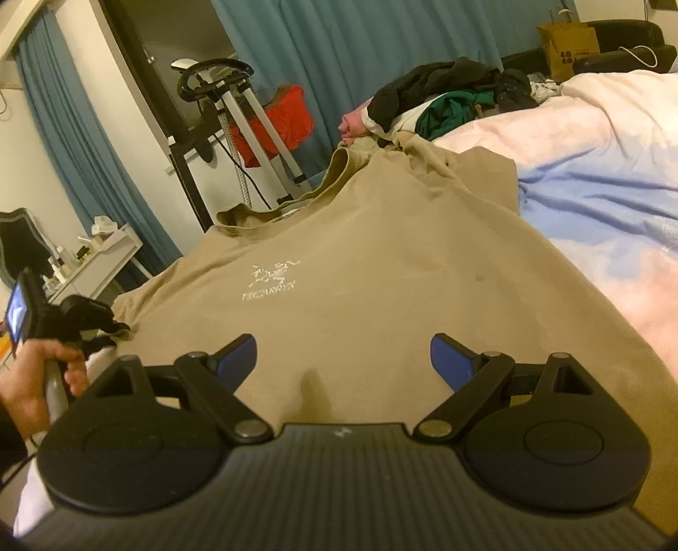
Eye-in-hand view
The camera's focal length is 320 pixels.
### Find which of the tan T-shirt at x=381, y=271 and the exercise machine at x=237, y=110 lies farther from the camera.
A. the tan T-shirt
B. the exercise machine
B.

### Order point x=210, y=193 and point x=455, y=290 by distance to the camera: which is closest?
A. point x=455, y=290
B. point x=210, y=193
A.

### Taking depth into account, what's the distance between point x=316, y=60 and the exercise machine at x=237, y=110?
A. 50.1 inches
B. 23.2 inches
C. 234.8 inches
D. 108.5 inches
B.

